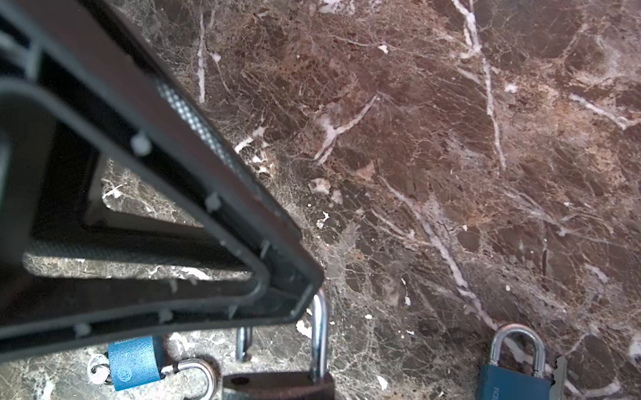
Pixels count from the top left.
Depth estimate for pixel column 492, row 271, please. Tell me briefly.
Depth: 24.2 centimetres.
Pixel column 179, row 36 vs pixel column 541, row 258: how much deeper into the scene is the first? Tell me briefly.
Pixel column 179, row 36 is farther by 5.1 centimetres.
If you measured straight from pixel column 541, row 258 to pixel column 336, row 214 with a ruler, what would you get? Tell me briefly.
They're about 14.1 centimetres apart.
Give the depth of pixel column 336, row 214 relative to the camera. Tell me briefly.
Pixel column 336, row 214 sits about 25.1 centimetres away.
What's the distance to pixel column 392, row 285 from the camera position? Tell me briefly.
The depth is 23.6 centimetres.
camera to pixel column 336, row 39 distance pls
Tell me briefly.
It's 29.5 centimetres away.
Depth reading at pixel column 268, row 132? Tell me briefly.
26.9 centimetres from the camera.
